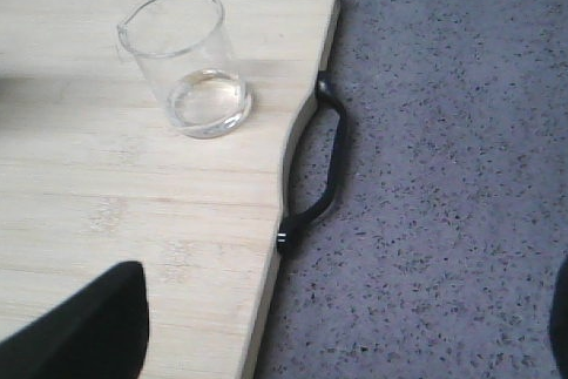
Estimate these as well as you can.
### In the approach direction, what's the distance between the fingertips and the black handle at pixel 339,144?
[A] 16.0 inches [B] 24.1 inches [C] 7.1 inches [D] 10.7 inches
C

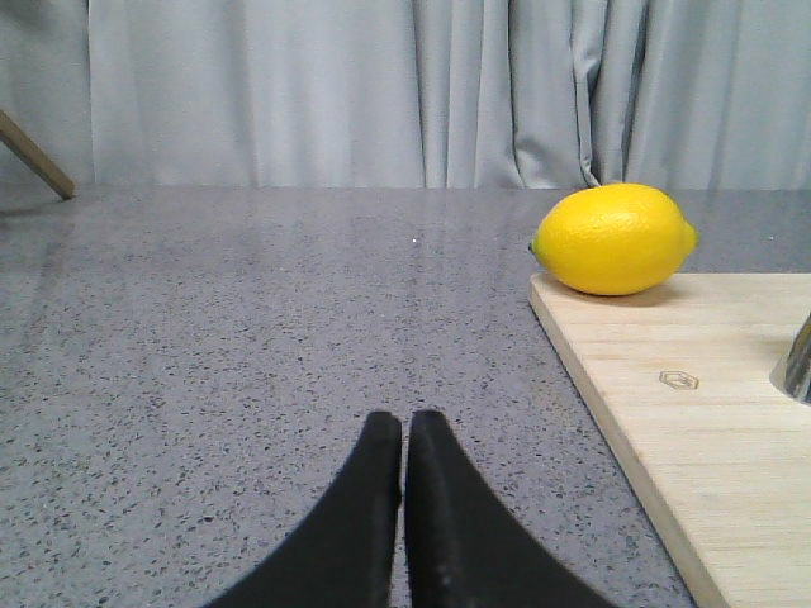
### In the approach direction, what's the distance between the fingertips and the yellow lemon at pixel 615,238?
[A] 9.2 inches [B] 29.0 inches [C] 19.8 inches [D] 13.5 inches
A

